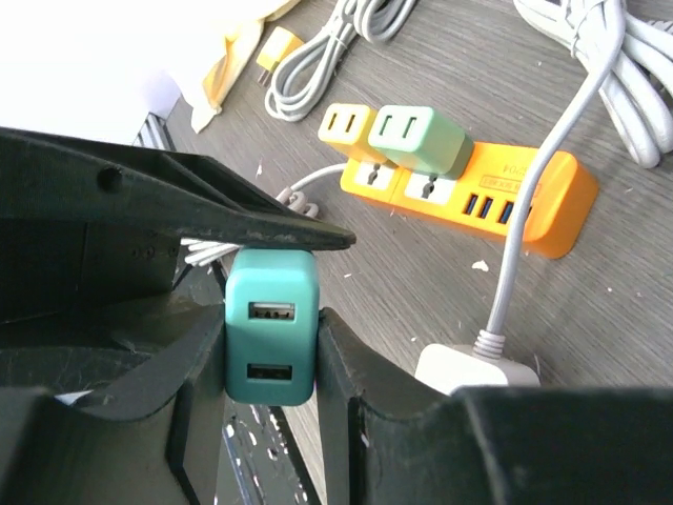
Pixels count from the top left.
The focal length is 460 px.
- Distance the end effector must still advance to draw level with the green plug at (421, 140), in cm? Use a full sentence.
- The forward offset of the green plug at (421, 140) from the gripper's fingertips along the gripper's pointing direction is 11.7 centimetres.
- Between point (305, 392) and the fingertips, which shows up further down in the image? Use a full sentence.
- Point (305, 392) is further down in the image.
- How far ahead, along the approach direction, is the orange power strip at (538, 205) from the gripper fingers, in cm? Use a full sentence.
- Depth-wise, along the approach, the orange power strip at (538, 205) lies in front of the fingers by 8.3 centimetres.
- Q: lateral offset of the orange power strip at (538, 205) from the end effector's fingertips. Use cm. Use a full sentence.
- I need to move sideways to line up with the orange power strip at (538, 205), and the move is 13.3 centimetres to the right.
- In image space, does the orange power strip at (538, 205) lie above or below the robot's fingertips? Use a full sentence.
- In the 2D image, the orange power strip at (538, 205) is above the robot's fingertips.
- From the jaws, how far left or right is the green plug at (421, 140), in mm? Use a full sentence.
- Measured sideways from the fingers, the position of the green plug at (421, 140) is 77 millimetres to the right.
